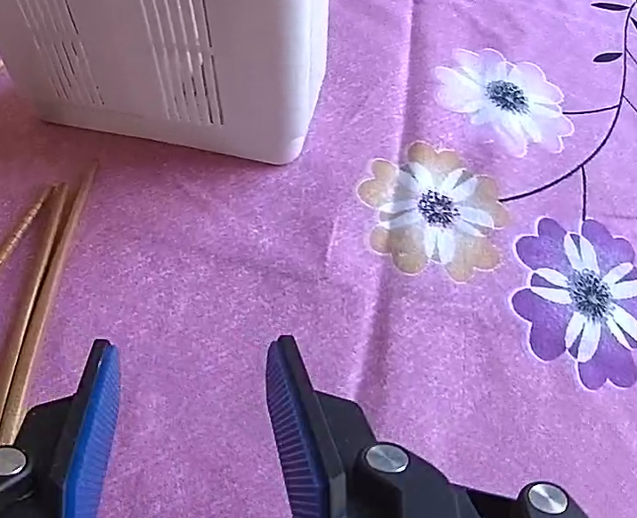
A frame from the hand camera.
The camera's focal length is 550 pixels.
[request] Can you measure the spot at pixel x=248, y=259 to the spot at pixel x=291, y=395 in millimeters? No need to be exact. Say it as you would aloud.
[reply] One hundred five millimetres
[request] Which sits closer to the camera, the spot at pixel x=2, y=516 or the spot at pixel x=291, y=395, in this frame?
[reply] The spot at pixel x=2, y=516
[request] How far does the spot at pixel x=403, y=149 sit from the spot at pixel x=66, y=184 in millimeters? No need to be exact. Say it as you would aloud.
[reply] One hundred forty-six millimetres
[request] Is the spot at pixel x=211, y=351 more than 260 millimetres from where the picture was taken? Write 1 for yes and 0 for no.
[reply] 0
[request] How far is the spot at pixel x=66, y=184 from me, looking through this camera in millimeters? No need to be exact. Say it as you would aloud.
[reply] Two hundred fifteen millimetres
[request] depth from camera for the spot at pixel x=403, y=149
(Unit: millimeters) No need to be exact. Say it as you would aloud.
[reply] Two hundred thirty-two millimetres
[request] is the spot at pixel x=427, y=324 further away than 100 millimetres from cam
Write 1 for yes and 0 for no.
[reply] 1
